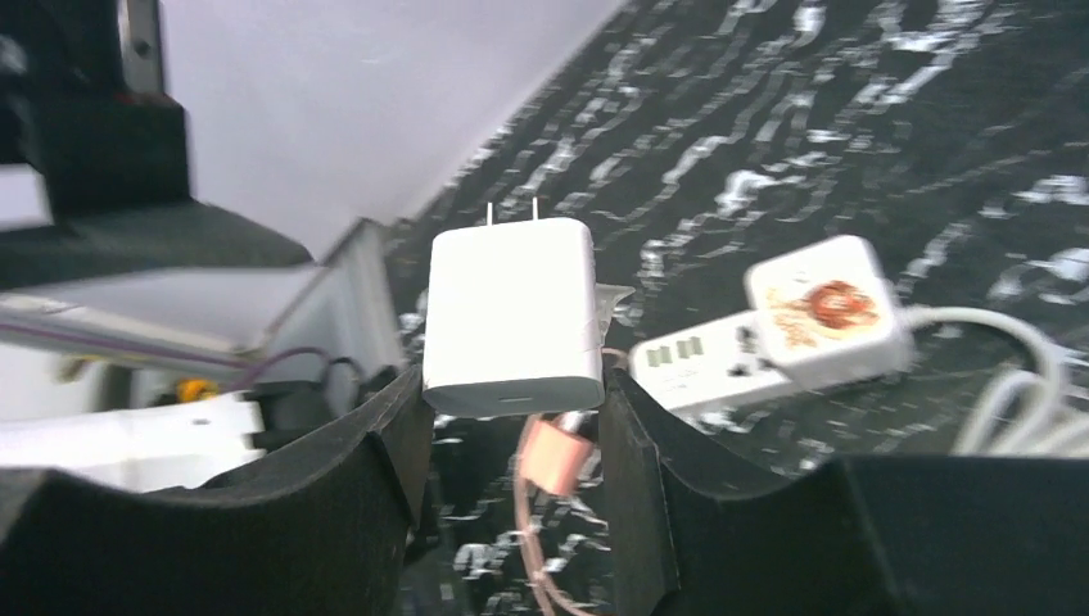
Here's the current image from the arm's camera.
**Is the measured width of the white plug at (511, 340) above 2cm? Reply YES or NO.**
YES

**The white plug is the destination. Which way should the white power strip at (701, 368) be pushed: left or right?**
left

**The white plug is where the white power strip needs to go. Does it have to move closer to the camera or farther from the camera?**
closer

